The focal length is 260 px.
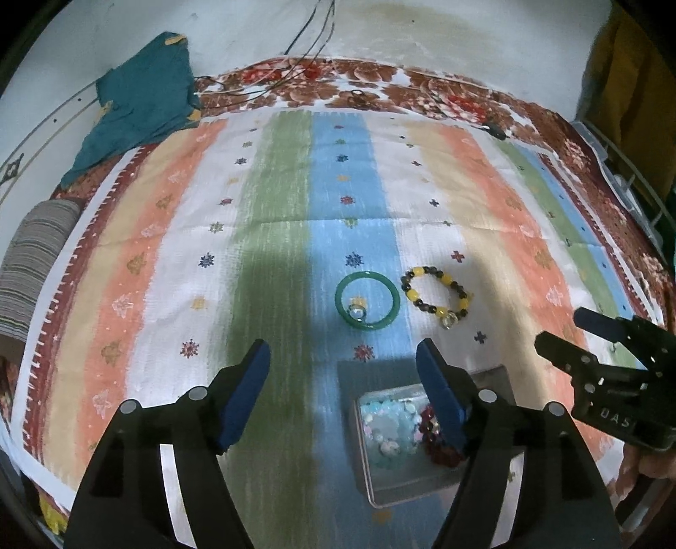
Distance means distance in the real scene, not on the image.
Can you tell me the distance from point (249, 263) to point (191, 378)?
0.152 meters

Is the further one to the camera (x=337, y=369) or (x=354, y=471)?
(x=337, y=369)

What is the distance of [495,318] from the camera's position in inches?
11.27

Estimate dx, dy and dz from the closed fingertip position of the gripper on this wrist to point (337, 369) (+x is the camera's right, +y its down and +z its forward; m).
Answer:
(-0.005, 0.055, 0.116)

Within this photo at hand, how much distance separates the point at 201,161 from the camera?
1.368 feet

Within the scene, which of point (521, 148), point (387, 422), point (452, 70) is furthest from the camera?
point (452, 70)

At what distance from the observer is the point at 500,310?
292mm

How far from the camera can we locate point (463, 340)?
0.270 metres

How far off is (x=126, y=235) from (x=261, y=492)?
0.412 meters

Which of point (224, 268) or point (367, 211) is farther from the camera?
point (367, 211)

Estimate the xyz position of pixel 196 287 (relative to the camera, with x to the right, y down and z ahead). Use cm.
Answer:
(-17.7, 1.0, 27.8)

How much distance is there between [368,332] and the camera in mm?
272

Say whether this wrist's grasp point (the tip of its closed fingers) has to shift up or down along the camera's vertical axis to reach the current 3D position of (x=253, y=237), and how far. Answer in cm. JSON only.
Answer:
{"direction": "up", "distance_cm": 9.0}

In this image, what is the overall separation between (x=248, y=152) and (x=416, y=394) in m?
0.482

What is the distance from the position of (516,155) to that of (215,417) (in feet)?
2.698

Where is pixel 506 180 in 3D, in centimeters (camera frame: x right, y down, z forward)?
(36.7, -22.2, 46.9)

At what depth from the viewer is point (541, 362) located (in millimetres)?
255

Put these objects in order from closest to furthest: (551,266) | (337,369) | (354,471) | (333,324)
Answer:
(354,471)
(337,369)
(333,324)
(551,266)

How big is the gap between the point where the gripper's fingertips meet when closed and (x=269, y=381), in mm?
138

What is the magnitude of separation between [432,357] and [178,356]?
0.842ft

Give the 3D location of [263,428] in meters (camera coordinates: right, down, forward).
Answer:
(-0.074, 0.138, 0.204)

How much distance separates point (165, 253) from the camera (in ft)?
0.983

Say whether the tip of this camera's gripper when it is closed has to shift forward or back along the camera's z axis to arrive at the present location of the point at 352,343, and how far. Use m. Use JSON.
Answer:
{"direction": "forward", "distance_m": 0.133}

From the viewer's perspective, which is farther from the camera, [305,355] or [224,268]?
[224,268]

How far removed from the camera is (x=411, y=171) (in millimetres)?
431

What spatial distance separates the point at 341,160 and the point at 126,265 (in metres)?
0.400

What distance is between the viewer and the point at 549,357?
0.126 metres
